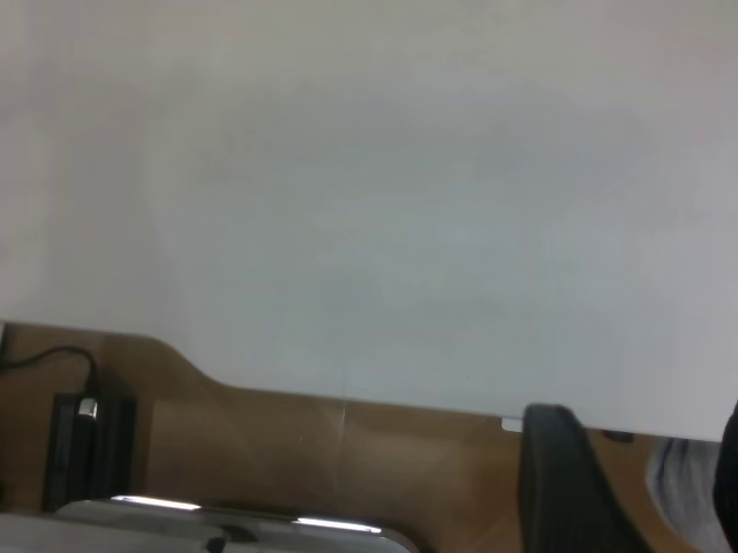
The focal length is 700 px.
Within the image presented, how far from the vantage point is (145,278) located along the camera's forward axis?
443 mm

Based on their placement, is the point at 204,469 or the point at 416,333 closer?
the point at 416,333

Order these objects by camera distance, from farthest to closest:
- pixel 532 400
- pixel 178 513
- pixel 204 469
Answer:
1. pixel 204 469
2. pixel 178 513
3. pixel 532 400

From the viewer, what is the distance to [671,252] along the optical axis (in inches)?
16.31

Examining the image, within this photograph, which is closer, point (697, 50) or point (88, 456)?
point (697, 50)

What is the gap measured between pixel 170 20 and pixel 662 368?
382mm

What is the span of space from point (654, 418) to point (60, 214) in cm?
38.4

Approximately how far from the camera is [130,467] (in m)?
1.349

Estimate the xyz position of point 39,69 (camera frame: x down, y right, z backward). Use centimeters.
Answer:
(-14.4, -21.8, -47.8)

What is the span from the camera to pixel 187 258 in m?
0.443

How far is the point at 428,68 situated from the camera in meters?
0.451

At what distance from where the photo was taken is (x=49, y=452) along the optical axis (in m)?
1.365

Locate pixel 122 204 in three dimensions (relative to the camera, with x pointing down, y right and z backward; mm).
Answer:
(-50, -154, -454)

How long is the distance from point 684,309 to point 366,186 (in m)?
0.201

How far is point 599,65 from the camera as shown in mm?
441

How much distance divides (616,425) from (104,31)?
413 millimetres

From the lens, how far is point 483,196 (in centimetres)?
43.2

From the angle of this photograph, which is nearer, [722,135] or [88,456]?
[722,135]

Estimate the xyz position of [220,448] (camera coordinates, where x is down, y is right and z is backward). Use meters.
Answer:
(0.315, -0.268, -1.331)

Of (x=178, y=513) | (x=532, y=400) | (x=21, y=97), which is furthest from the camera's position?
(x=178, y=513)

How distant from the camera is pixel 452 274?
0.424 meters

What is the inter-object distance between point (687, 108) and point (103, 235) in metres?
0.372

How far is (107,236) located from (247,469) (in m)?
0.948
